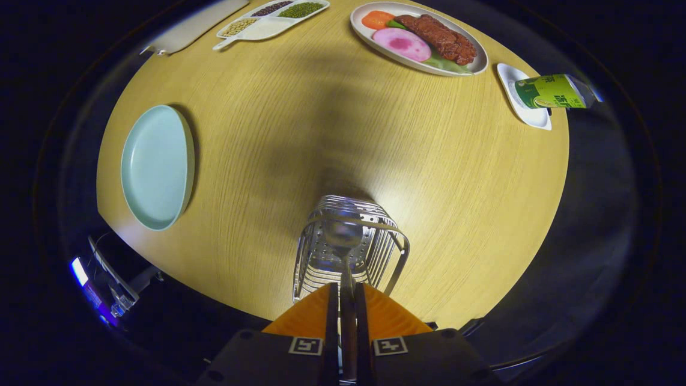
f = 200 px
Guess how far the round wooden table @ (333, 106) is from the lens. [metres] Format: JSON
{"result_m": 0.203}

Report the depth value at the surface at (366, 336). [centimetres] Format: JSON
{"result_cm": 6.7}

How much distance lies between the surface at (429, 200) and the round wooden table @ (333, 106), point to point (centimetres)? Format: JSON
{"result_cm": 16.8}

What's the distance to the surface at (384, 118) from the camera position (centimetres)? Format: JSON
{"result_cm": 20.5}

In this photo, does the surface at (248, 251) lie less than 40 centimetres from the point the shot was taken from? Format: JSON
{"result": true}

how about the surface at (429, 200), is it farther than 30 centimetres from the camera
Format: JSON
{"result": false}

